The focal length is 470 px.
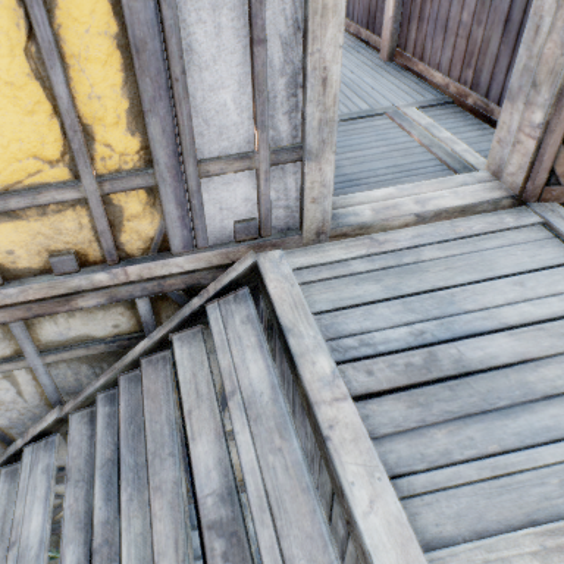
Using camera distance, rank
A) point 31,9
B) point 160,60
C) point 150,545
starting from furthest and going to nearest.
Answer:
point 150,545 > point 160,60 > point 31,9

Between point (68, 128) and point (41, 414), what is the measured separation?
2.27 metres

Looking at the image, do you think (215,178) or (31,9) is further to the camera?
(215,178)

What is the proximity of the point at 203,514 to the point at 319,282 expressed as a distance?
1.26 meters

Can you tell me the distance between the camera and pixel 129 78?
200 centimetres

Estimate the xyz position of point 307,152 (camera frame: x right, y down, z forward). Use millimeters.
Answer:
(124, -689, 2464)

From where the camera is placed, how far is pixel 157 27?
1.87 meters

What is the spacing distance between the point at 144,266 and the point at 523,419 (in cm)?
194

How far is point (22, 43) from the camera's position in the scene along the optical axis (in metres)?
1.77

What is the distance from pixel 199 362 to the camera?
8.85ft

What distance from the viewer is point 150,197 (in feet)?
8.01

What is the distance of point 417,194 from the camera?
10.3 ft

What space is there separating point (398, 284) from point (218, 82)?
1392 mm

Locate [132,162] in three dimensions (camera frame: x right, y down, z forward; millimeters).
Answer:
(-764, -615, 2275)

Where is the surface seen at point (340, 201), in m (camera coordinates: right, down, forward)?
(0.36, -0.53, 3.08)

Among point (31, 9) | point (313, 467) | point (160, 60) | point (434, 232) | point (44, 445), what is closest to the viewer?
point (31, 9)

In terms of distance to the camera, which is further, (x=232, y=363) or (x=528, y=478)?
(x=232, y=363)

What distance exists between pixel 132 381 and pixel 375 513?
5.75ft

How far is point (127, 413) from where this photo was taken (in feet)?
9.15

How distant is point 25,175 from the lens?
84.7 inches

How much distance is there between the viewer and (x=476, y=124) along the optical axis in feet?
13.9

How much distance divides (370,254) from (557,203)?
48.3 inches

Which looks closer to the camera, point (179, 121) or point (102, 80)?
point (102, 80)
